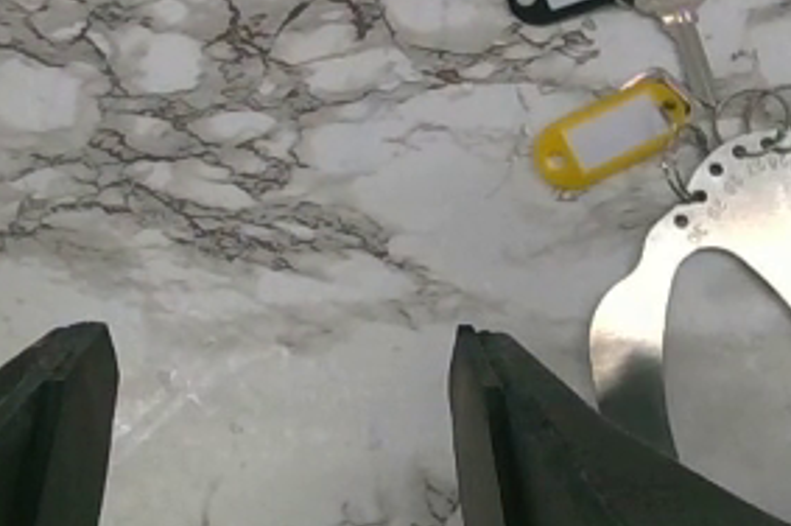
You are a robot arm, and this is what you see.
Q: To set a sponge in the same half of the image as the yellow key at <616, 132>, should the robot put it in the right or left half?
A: right
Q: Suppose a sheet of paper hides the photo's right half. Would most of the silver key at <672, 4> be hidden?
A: yes
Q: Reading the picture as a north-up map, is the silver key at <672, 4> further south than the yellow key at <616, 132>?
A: no
